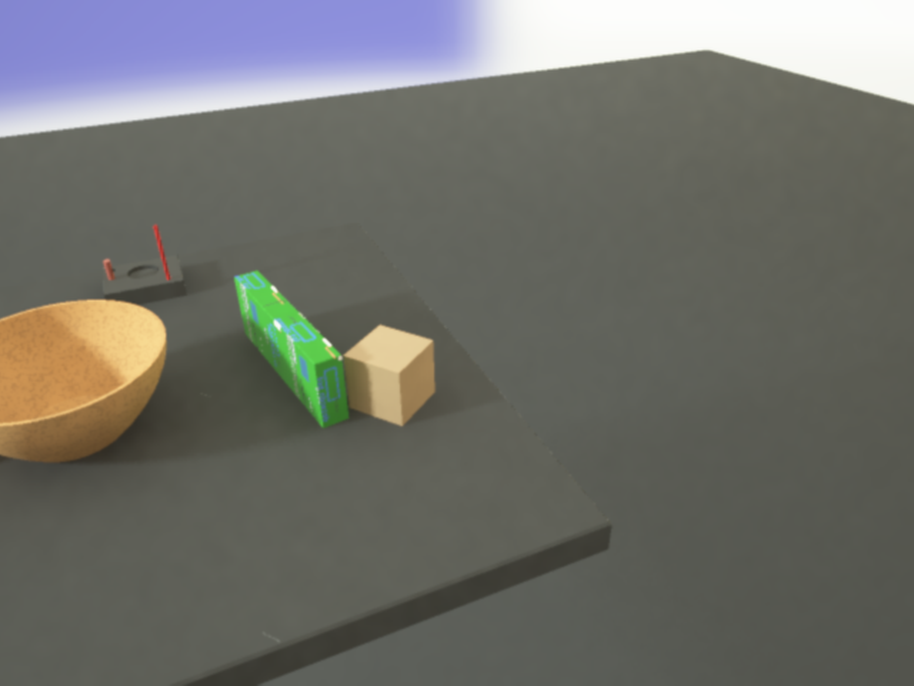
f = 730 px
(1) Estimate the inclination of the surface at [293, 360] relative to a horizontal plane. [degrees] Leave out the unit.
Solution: 90
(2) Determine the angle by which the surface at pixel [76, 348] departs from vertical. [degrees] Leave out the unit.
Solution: 33
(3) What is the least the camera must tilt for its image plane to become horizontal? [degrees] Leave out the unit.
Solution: 57
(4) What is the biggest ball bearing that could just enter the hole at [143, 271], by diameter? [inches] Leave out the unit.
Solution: 1.3
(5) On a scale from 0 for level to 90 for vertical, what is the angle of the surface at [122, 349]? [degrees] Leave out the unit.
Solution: 57
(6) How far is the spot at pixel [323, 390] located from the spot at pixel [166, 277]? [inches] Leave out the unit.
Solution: 12.5
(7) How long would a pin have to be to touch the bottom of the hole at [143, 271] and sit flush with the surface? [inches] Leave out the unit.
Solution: 0.2
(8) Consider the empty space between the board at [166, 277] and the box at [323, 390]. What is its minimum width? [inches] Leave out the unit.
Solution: 4.7
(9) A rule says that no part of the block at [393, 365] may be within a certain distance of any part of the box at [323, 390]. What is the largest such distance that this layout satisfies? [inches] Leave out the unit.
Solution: 0.3
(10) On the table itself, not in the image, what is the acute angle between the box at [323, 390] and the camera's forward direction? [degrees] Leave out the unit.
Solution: 34
